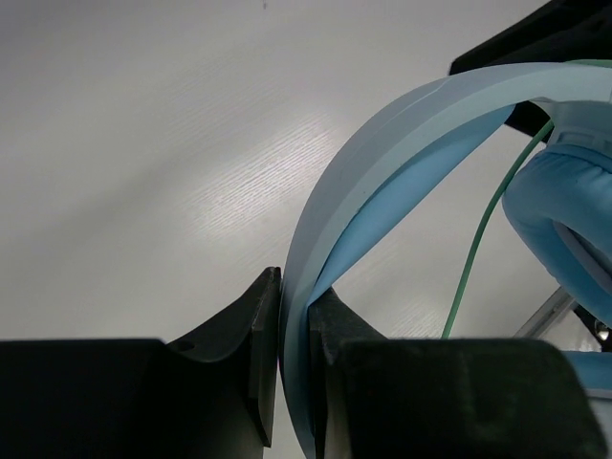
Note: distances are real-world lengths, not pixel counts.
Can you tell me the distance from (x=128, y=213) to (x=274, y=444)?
27.1 centimetres

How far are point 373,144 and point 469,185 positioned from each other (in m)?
0.41

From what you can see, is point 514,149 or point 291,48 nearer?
point 291,48

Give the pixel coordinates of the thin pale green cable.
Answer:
(473,249)

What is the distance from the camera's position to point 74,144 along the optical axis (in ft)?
1.26

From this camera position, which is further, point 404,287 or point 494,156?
point 494,156

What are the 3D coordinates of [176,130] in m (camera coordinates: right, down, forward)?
(-0.145, -0.114, 0.409)

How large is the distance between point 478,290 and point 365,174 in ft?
1.30

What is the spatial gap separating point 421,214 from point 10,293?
1.417 ft

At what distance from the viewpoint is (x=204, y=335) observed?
83 millimetres

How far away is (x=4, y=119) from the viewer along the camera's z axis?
14.74 inches

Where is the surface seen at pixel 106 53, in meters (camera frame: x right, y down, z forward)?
(-0.225, -0.202, 0.411)

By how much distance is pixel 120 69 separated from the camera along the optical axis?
411 mm

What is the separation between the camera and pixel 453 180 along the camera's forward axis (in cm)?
46.8

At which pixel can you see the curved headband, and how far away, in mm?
(382,152), 101 mm

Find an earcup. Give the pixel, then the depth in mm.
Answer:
(564, 220), 149 mm

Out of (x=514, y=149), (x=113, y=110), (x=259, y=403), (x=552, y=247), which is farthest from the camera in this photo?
(x=514, y=149)

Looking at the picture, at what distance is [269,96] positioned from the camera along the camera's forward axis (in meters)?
0.44

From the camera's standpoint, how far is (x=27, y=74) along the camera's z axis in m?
0.39

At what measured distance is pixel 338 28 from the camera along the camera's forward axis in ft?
1.58
